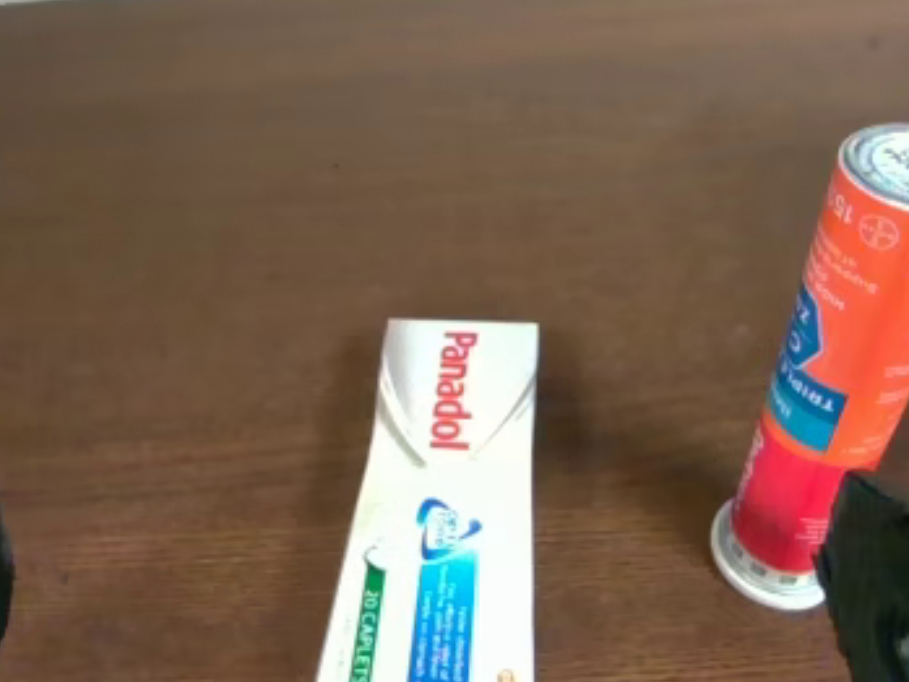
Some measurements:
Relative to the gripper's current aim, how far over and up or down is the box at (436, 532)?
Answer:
Right 0.1 inches; down 3.8 inches
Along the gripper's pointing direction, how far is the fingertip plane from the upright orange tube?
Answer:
About 2.6 inches
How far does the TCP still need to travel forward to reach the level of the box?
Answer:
About 3.6 inches
